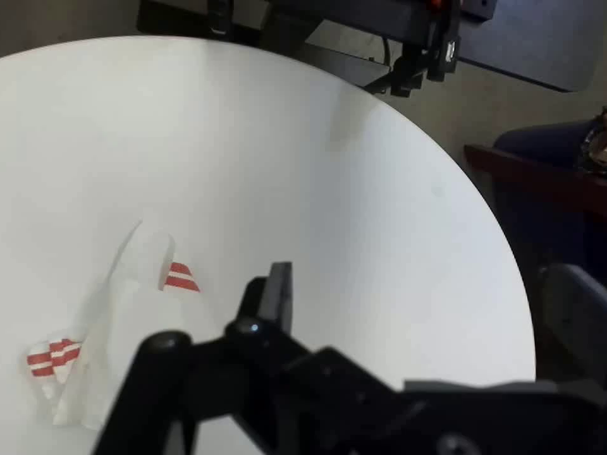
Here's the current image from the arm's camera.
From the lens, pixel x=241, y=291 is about 53.0 cm away.
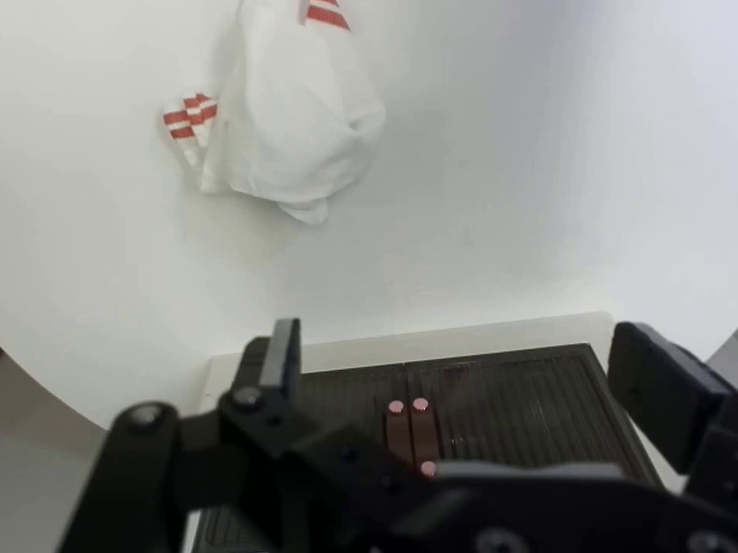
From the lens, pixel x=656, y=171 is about 55.4 cm away.
